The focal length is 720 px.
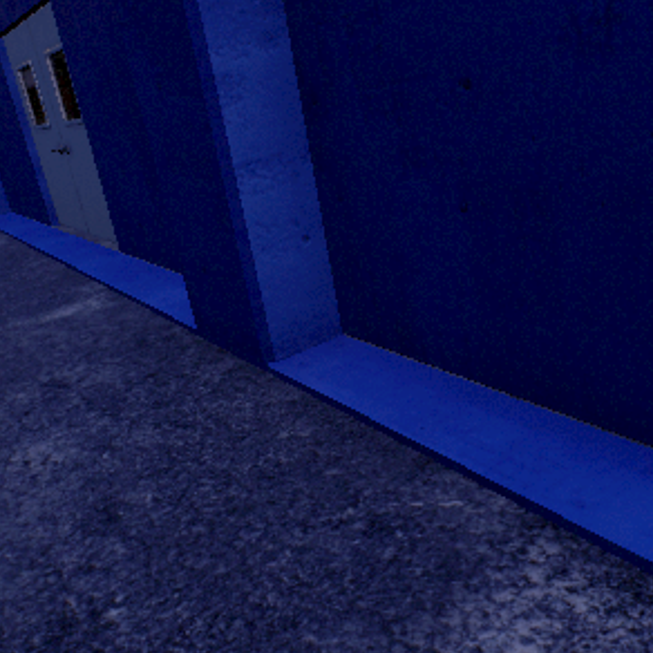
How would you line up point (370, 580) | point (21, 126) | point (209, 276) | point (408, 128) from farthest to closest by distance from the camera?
1. point (21, 126)
2. point (209, 276)
3. point (408, 128)
4. point (370, 580)

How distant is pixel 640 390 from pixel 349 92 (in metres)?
1.78

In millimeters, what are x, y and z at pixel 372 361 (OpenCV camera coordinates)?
(221, 175, 3694)

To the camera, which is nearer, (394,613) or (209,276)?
(394,613)

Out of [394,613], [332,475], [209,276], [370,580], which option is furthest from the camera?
[209,276]

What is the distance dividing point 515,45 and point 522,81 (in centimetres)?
12

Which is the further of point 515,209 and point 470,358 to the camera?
point 470,358

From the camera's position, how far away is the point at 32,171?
9.56m

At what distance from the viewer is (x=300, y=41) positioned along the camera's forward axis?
347 centimetres

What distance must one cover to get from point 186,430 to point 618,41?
7.82 ft

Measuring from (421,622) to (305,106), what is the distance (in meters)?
2.53

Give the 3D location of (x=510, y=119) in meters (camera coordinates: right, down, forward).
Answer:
(0.65, -0.74, 2.60)

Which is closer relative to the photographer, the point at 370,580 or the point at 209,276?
the point at 370,580

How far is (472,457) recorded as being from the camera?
2.73 m

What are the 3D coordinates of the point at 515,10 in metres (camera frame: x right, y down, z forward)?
(0.62, -1.05, 2.43)

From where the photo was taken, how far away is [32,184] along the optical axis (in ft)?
32.3

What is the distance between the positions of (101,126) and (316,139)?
11.6 feet

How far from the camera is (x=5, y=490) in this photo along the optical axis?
3150mm

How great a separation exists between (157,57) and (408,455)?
2.41 metres

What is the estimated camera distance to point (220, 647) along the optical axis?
209cm

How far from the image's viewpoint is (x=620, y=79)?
7.27 ft

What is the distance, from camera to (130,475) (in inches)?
122

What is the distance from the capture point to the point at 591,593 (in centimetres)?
208
